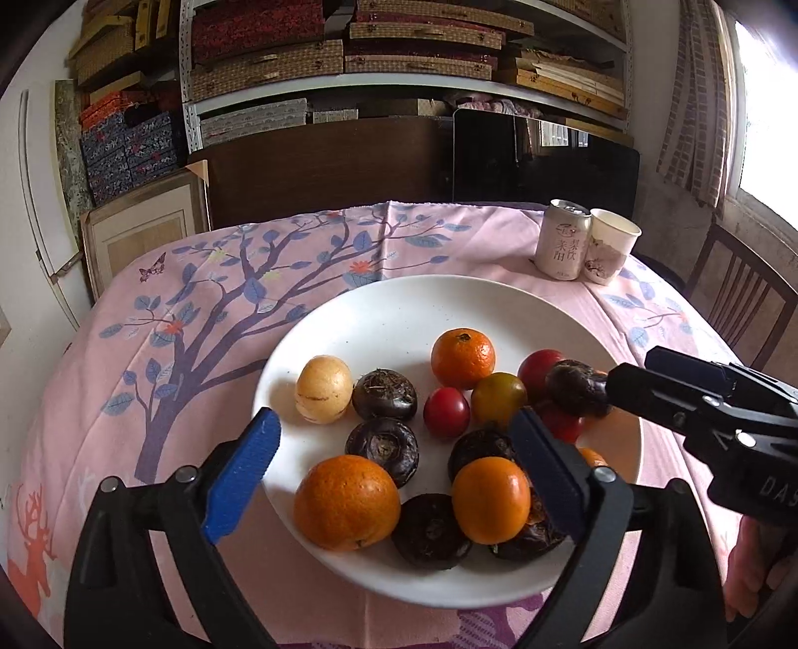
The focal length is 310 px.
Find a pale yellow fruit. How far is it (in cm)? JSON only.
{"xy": [323, 390], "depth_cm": 16.8}
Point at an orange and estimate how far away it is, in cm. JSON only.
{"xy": [347, 502], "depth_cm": 10.4}
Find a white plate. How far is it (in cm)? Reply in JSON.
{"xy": [399, 310], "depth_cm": 26.5}
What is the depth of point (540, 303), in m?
0.252
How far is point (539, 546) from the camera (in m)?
0.108
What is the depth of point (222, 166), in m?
0.834
